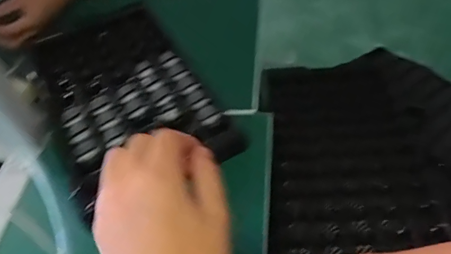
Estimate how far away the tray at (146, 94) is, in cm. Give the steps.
Edge pixels: (138, 3), (219, 163)
Actual size ≈ 25.6 cm
Apparent size = √((219 - 138)² + (163 - 3)²) = 179 px
Focal length ≈ 400 px
Depth = focal length · actual size / apparent size = 400 · 25.6 / 179 = 57.2 cm
